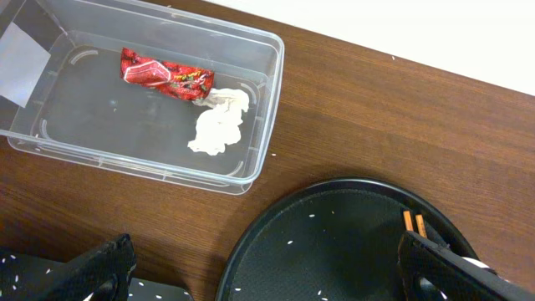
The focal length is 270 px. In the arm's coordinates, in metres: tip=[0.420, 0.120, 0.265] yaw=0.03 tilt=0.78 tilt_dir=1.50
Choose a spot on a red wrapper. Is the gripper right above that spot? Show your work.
Red wrapper: at (182, 82)
Going straight down, the gripper lands at: (245, 241)
Gap right in the image ~ -0.098 m
Gap up in the image ~ 0.212 m
Image right, in the arm's axes = (cos(yaw), sin(yaw)) = (cos(0.03), sin(0.03)) = (1.000, 0.030)
Image up, in the arm's axes = (-sin(yaw), cos(yaw)) = (-0.030, 1.000)
Move = gap right * image right + gap up * image up = -0.098 * (1.000, 0.030) + 0.212 * (-0.030, 1.000) = (-0.104, 0.209) m
Goal = tip + move = (0.420, 0.120) + (-0.104, 0.209) = (0.316, 0.329) m
Length of the move = sqrt((-0.104)**2 + 0.209**2) = 0.233 m
Lined up (within 0.02 m)? 0.233 >= 0.02, so no
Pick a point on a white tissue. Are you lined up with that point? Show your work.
White tissue: at (227, 100)
Going straight down, the gripper lands at: (245, 241)
Gap right in the image ~ -0.032 m
Gap up in the image ~ 0.184 m
Image right, in the arm's axes = (cos(yaw), sin(yaw)) = (cos(0.03), sin(0.03)) = (1.000, 0.030)
Image up, in the arm's axes = (-sin(yaw), cos(yaw)) = (-0.030, 1.000)
Move = gap right * image right + gap up * image up = -0.032 * (1.000, 0.030) + 0.184 * (-0.030, 1.000) = (-0.038, 0.183) m
Goal = tip + move = (0.420, 0.120) + (-0.038, 0.183) = (0.382, 0.303) m
Length of the move = sqrt((-0.038)**2 + 0.183**2) = 0.187 m
Lined up (within 0.02 m)? 0.187 >= 0.02, so no
